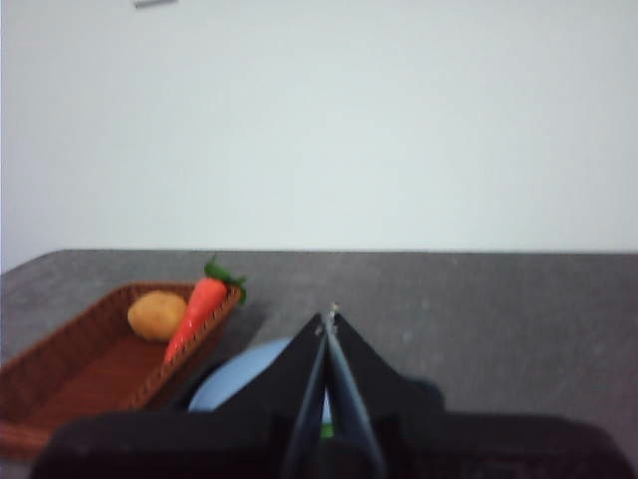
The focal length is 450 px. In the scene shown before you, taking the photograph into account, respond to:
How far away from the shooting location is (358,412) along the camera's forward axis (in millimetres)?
84

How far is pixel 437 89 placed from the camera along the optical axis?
2.189 feet

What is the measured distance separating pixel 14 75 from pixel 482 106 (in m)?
0.813

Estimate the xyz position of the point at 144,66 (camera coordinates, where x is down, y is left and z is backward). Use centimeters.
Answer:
(-28.8, 30.6, -75.7)

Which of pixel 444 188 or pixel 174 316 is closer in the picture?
pixel 174 316

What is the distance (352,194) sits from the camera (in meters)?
0.757

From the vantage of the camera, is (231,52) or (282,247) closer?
(231,52)

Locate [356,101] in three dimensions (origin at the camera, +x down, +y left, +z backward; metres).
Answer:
(-0.214, -0.046, -0.702)

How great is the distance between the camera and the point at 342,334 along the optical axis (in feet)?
0.373

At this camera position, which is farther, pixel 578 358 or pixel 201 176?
pixel 201 176

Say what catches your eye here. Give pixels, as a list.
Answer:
- blue plate [234,384]

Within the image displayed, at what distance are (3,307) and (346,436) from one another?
83.2 cm

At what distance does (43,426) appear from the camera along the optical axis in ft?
1.479

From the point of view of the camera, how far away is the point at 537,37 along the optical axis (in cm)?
61.2

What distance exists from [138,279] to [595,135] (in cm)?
75.7

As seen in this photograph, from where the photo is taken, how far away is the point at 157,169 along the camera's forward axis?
2.693 feet

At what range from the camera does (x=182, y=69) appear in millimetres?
745

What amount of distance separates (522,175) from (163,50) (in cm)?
60.4
